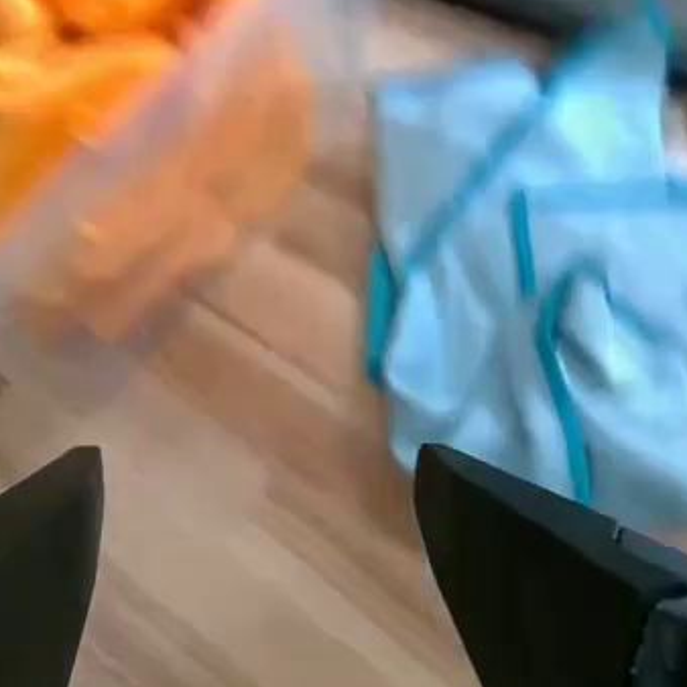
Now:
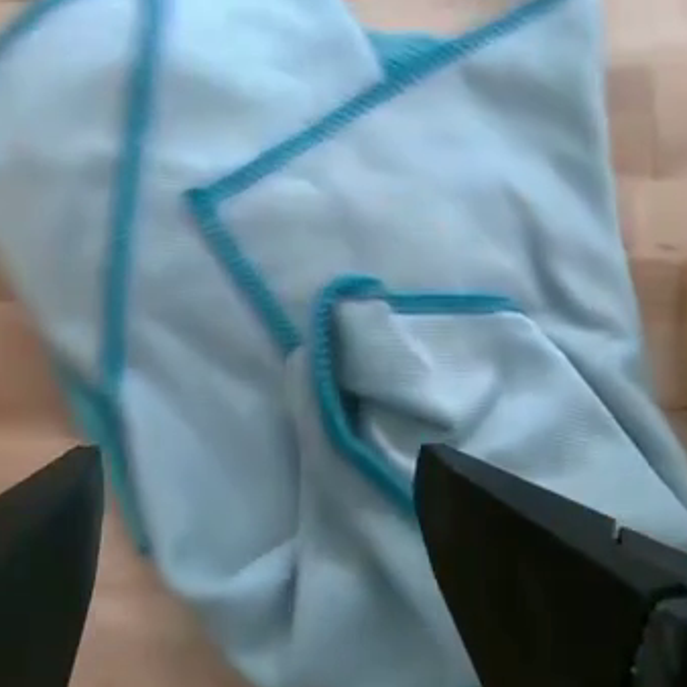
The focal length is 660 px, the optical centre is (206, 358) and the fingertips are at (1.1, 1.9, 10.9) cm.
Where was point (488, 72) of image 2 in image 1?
out of view
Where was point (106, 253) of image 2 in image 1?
[450, 196]
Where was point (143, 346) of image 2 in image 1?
[438, 259]
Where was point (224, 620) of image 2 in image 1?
[403, 414]
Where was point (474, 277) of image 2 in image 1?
[662, 322]
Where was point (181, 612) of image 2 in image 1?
[378, 400]
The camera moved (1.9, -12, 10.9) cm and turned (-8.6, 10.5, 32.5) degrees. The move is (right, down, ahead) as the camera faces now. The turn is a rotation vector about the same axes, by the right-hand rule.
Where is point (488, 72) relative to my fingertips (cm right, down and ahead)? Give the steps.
In image 1: out of view, so can't triangulate
Depth by eye ≈ 18.8 cm
Right of the camera = (x − centre x) × depth / focal length = (488 − 206) × 18.8 / 660 = 8.0 cm
Down from the camera = (y − centre y) × depth / focal length = (72 − 358) × 18.8 / 660 = -8.1 cm
From the fingertips = (right, down, depth) − fingertips = (8.0, -8.1, 18.8) − (1.1, 1.9, 10.9) = (6.9, -10.0, 7.9) cm
Between the fingers? no
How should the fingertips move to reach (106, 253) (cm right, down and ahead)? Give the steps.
In image 1: (450, 196)
Lens distortion: small
Without the rotation = (450, 196) rotated by (8.6, -10.5, -32.5) degrees = (183, 22)
Disparity in y = 22 − 253 = -231 px
Pixels from centre = 22 − 358 = -336 px
Depth = (focal length × move down − pixels from centre × move ahead) / disparity = (660 × (-12) − (-336) × 10.9) / (-231) = (-7920 − (-3662.4)) / (-231) = -4257.6 / (-231) = 18.4 cm
Right of the camera = (x − centre x) × depth / focal length = (106 − 206) × 18.4 / 660 = -2.8 cm
Down from the camera = (y − centre y) × depth / focal length = (253 − 358) × 18.4 / 660 = -2.9 cm
From the fingertips = (right, down, depth) − fingertips = (-2.8, -2.9, 18.4) − (1.1, 1.9, 10.9) = (-3.9, -4.8, 7.5) cm
Between the fingers? no
